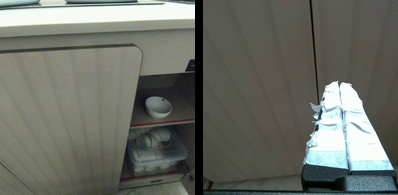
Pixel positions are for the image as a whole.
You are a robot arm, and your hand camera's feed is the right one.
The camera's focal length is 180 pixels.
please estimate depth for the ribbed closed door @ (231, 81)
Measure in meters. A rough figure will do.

The depth of the ribbed closed door @ (231, 81) is 0.32 meters.

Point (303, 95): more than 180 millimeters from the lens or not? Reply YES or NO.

YES

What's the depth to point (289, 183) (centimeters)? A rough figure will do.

The estimated depth of point (289, 183) from the camera is 72 centimeters.

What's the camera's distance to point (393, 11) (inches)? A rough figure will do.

Measured from the camera, point (393, 11) is 9 inches away.

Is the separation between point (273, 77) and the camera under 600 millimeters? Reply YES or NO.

YES

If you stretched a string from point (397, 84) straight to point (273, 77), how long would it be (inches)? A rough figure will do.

The distance of point (397, 84) from point (273, 77) is about 9 inches.

